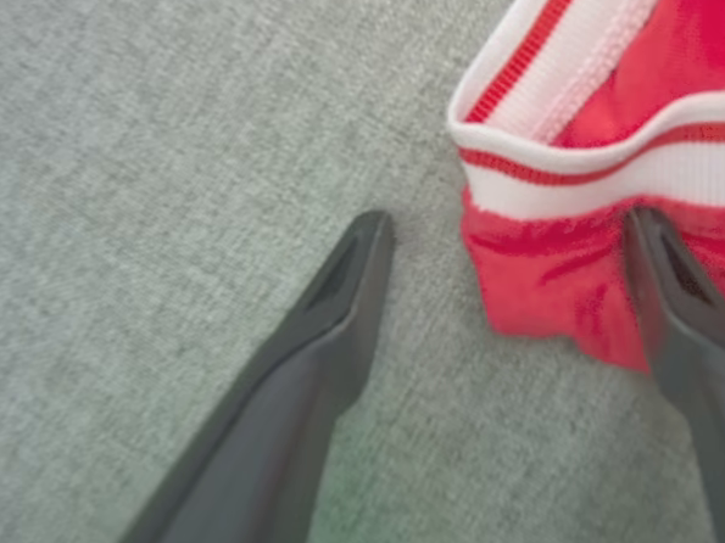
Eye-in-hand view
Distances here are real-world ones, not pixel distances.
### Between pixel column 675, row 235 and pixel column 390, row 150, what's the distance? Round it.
About 5 centimetres.

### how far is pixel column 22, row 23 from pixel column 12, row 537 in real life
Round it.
About 9 centimetres.

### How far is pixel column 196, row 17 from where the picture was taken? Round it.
About 10 centimetres.

